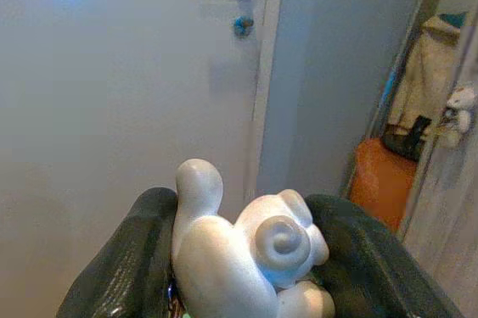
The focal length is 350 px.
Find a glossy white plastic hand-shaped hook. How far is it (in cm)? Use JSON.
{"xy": [241, 274], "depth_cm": 7.1}
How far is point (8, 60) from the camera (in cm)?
62.3
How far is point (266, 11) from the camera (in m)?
0.77
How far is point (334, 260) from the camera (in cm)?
8.0
